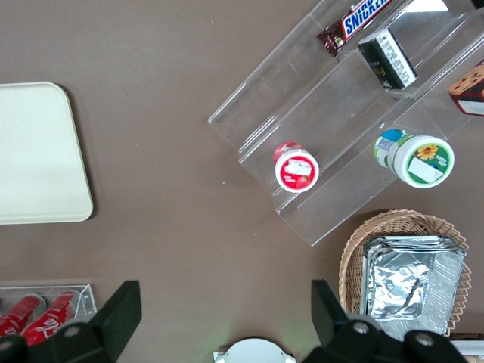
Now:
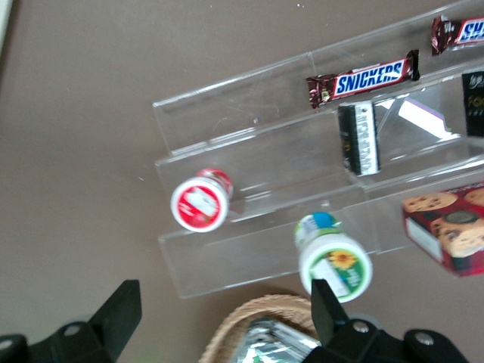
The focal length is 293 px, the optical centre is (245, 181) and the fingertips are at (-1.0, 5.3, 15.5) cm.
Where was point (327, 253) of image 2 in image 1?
[414, 152]
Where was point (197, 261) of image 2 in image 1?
[310, 213]
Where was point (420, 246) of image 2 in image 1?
[481, 114]
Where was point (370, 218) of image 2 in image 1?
[427, 115]
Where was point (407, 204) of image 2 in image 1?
[454, 89]
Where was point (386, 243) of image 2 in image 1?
[448, 128]
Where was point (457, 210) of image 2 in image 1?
out of view
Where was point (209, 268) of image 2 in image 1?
[322, 214]
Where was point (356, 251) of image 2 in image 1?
[435, 140]
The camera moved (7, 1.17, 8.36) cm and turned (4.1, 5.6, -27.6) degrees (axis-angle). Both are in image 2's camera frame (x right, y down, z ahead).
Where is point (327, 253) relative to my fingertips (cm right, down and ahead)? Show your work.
Same point in image 1: (414, 152)
Lens distortion: small
With the camera's turn undone = (414, 152) rotated by (-4.1, -5.6, 27.6) degrees = (369, 244)
Disparity in x = 369 − 327 = 42 px
Pixels from centre = 369 − 245 = 124 px
Depth = (focal length × move right − pixels from centre × move ahead) / disparity = (293 × 7 − 124 × 8.36) / 42 = (2051 − 1036.64) / 42 = 1014.36 / 42 = 24.2 cm
Right of the camera = (x − centre x) × depth / focal length = (327 − 245) × 24.2 / 293 = 6.8 cm
Down from the camera = (y − centre y) × depth / focal length = (253 − 181) × 24.2 / 293 = 5.9 cm
From the fingertips = (right, down, depth) − fingertips = (6.8, 5.9, 24.2) − (-1.0, 5.3, 15.5) = (7.8, 0.6, 8.7) cm
If I closed now, would that point be between the fingertips? no
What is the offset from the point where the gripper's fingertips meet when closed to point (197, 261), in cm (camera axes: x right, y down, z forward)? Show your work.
Same point in image 1: (310, 213)
Lens distortion: small
With the camera's turn undone = (310, 213) rotated by (-4.1, -5.6, 27.6) degrees = (255, 253)
Disparity in x = 255 − 197 = 58 px
Pixels from centre = 255 − 245 = 10 px
Depth = (focal length × move right − pixels from centre × move ahead) / disparity = (293 × 7 − 10 × 8.36) / 58 = (2051 − 83.6) / 58 = 1967.4 / 58 = 33.9 cm
Right of the camera = (x − centre x) × depth / focal length = (197 − 245) × 33.9 / 293 = -5.6 cm
Down from the camera = (y − centre y) × depth / focal length = (261 − 181) × 33.9 / 293 = 9.3 cm
From the fingertips = (right, down, depth) − fingertips = (-5.6, 9.3, 33.9) − (-1.0, 5.3, 15.5) = (-4.6, 4.0, 18.4) cm
If I closed now, would that point be between the fingertips? no
